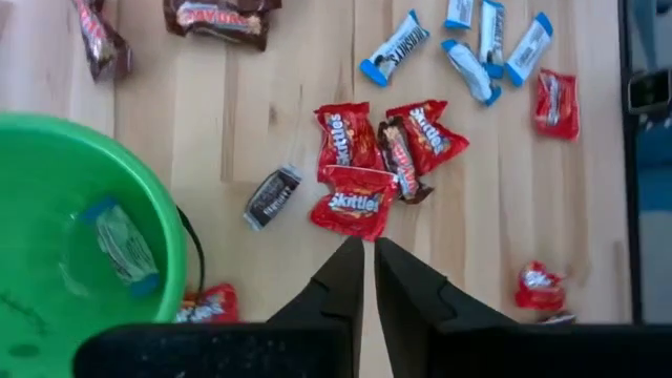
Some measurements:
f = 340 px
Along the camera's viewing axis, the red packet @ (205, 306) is 307mm out.
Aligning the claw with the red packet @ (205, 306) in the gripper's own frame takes 132mm left and 146mm down.
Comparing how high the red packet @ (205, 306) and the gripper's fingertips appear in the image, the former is lower.
